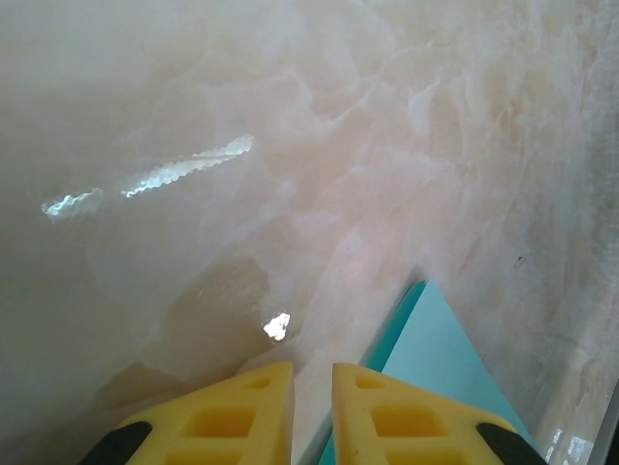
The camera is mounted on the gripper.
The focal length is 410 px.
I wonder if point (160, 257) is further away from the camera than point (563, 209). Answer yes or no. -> no
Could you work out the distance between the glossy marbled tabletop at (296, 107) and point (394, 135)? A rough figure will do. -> Around 38mm.
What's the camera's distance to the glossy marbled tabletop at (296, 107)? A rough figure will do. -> Maybe 95mm.
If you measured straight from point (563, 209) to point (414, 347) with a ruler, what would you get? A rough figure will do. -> Around 159mm.
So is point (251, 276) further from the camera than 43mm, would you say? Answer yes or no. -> yes
